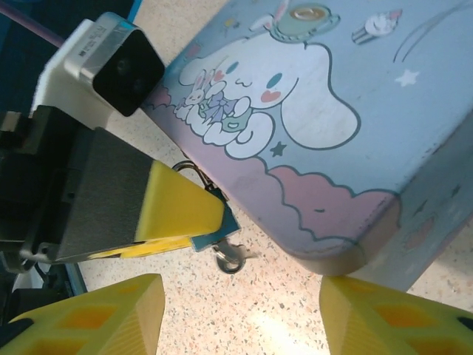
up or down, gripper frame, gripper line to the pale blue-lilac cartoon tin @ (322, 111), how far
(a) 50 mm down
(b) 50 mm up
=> (b)
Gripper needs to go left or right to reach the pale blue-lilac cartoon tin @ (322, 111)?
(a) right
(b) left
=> (a)
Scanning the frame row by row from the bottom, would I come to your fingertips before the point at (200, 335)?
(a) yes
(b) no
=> (b)
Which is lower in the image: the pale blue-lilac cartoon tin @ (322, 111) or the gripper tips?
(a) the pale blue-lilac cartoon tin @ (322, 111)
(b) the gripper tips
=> (b)
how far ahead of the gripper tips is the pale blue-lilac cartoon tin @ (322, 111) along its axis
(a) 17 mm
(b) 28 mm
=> (b)
